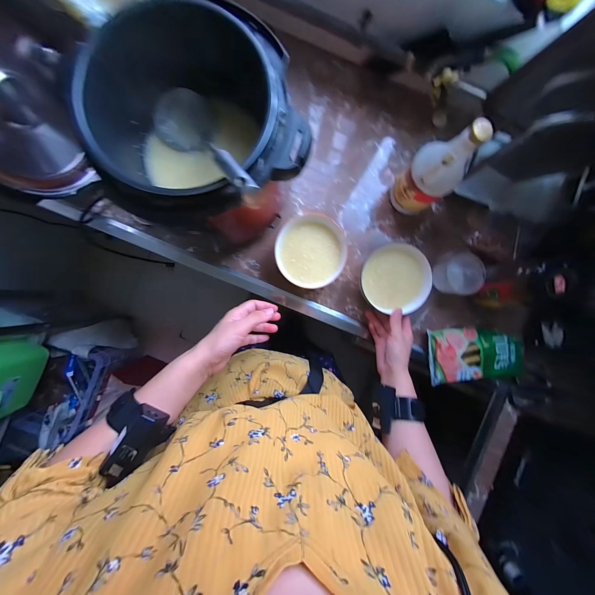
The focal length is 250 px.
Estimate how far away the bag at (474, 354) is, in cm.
53.5
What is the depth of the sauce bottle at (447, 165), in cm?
44.4
